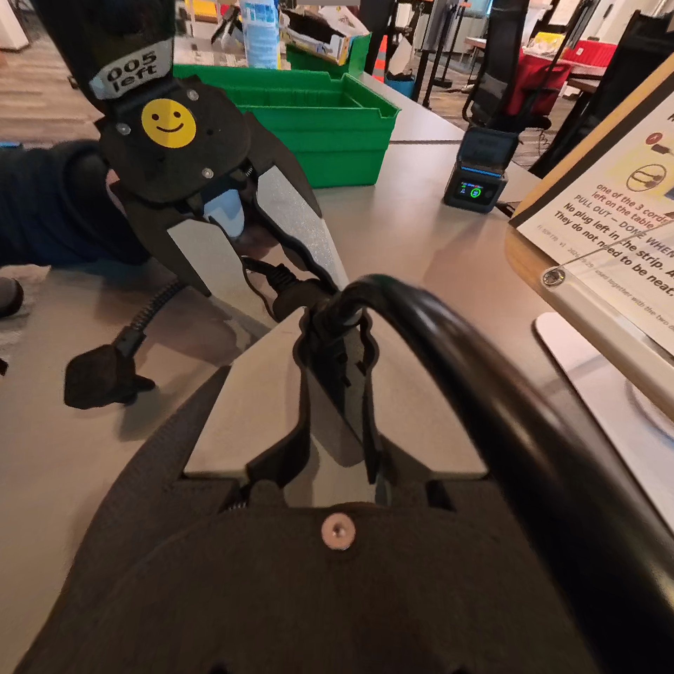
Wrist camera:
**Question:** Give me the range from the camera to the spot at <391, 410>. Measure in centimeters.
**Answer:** I'd estimate 7.8 cm.

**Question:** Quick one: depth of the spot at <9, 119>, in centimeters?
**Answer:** About 232.2 cm.

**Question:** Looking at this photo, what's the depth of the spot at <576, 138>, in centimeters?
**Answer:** It's about 160.2 cm away.

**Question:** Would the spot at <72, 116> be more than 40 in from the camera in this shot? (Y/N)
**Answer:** Y

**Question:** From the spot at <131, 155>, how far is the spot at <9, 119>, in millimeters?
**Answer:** Roughly 3780 mm.

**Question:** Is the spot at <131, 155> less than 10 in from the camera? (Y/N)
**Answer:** Y

